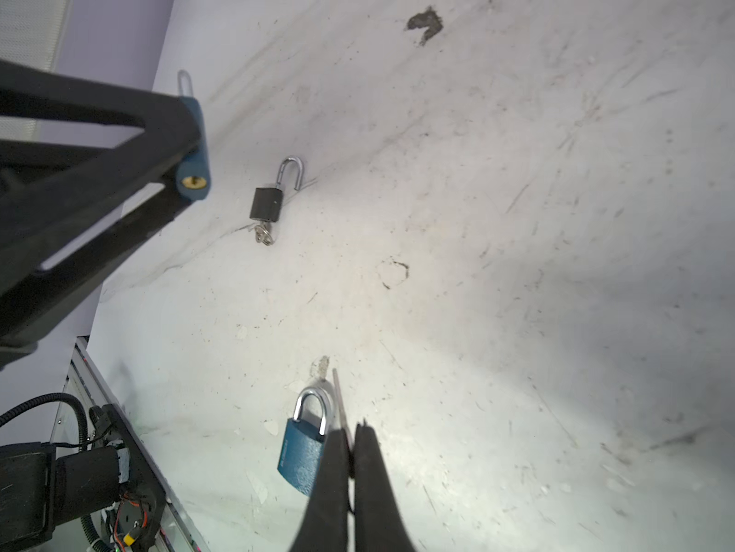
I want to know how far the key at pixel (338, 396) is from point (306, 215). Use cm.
Approximately 13.8cm
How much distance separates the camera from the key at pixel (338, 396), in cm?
Approximately 22.0cm
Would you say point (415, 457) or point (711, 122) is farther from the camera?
Point (415, 457)
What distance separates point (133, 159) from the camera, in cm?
Approximately 8.4cm
